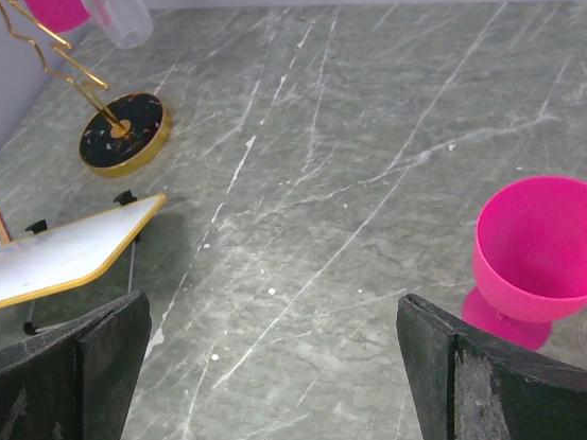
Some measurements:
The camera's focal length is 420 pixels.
Q1. How much reach is still needed along the approach axis to get level with the whiteboard at (55, 260)? Use mm. Just the number.
A1. 189

Q2. Is the whiteboard at (55, 260) to the gripper's left or to its right?
A2. left

